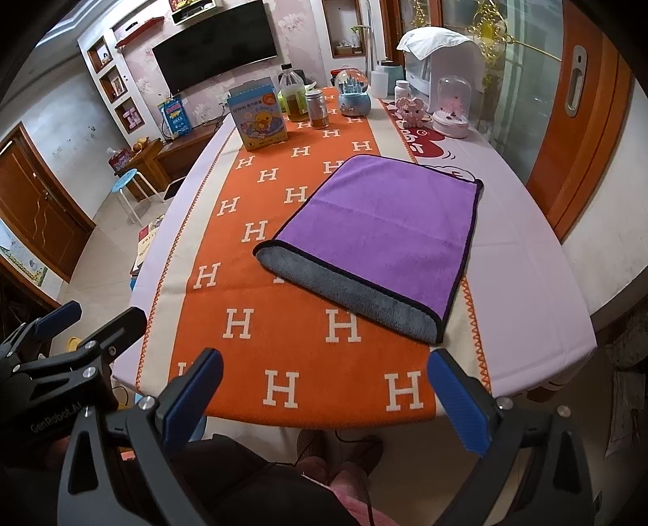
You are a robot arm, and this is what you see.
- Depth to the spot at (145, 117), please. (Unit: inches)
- 65.2 in
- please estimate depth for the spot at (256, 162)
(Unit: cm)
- 56.2 cm
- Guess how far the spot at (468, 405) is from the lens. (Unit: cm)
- 7.1 cm
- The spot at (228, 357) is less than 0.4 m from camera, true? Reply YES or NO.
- YES
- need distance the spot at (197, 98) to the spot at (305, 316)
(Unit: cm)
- 261.7 cm
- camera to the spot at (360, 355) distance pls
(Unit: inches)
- 11.5 in
